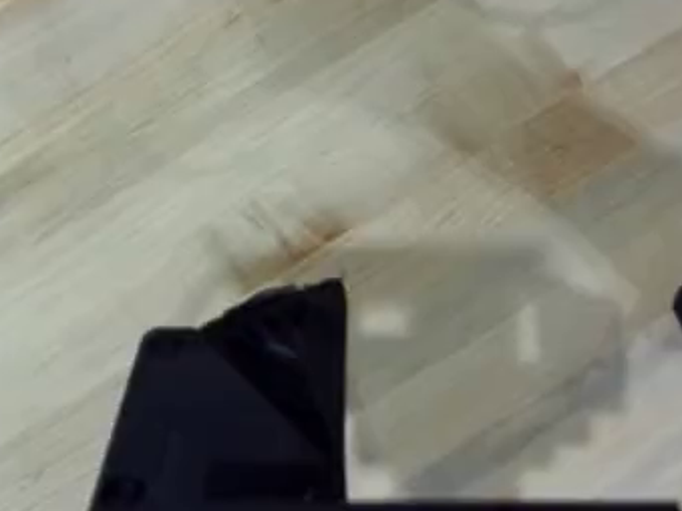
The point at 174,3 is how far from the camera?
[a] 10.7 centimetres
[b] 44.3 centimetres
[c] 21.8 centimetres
[b] 44.3 centimetres
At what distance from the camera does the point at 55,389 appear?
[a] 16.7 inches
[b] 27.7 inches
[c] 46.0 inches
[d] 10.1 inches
[a] 16.7 inches
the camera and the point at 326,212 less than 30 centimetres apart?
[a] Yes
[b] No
[b] No
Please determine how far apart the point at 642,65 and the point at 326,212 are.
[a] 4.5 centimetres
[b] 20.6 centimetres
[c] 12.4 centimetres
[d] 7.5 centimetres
[b] 20.6 centimetres
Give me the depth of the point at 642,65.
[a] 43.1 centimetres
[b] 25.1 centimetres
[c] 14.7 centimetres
[a] 43.1 centimetres
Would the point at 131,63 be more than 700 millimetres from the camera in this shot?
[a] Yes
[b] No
[b] No
